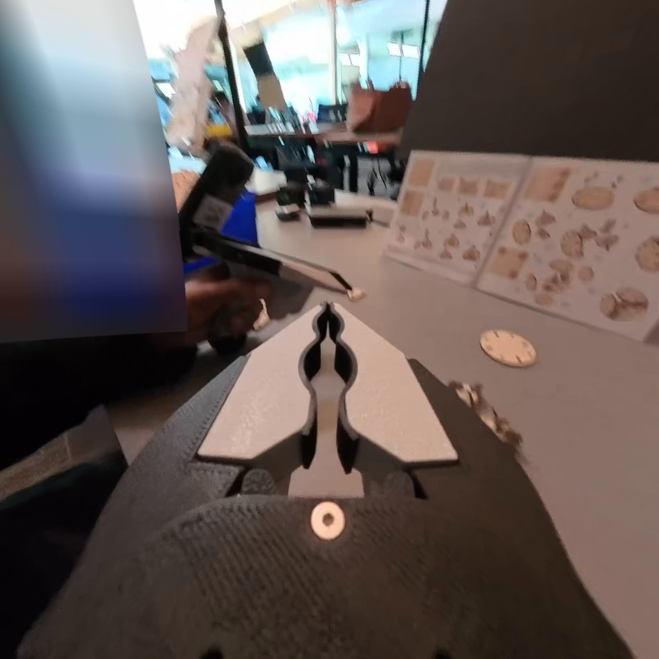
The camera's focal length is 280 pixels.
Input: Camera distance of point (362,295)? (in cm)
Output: I'd estimate 40.2cm.
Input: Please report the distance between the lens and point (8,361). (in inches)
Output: I'd estimate 9.6in.
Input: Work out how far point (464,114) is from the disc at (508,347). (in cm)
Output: 34.5cm
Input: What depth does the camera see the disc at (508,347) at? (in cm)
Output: 30.2cm.
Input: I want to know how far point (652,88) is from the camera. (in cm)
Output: Estimated at 28.3cm.
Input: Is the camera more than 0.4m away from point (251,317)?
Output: No.
